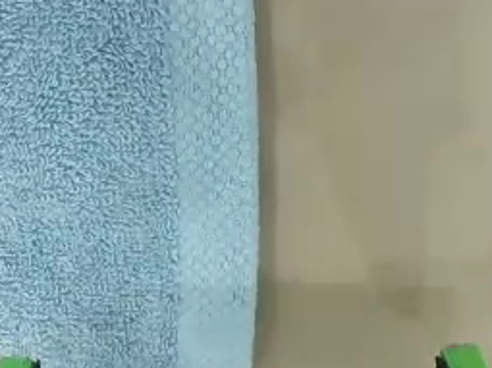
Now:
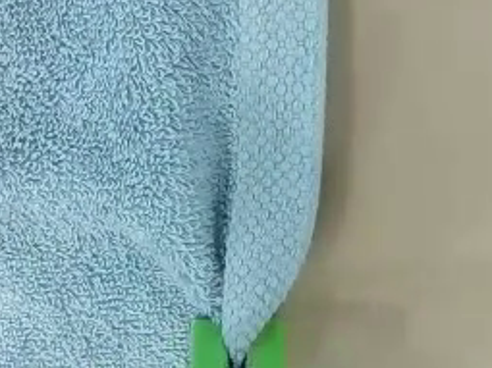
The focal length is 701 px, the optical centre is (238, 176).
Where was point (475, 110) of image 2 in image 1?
[389, 103]
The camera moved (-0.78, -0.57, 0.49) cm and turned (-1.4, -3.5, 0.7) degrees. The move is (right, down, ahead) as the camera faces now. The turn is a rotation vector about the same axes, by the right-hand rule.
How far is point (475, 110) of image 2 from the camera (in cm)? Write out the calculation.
Same point in image 1: (389, 103)
Lens distortion: too large to triangulate
Depth by eye ~ 13.5 cm
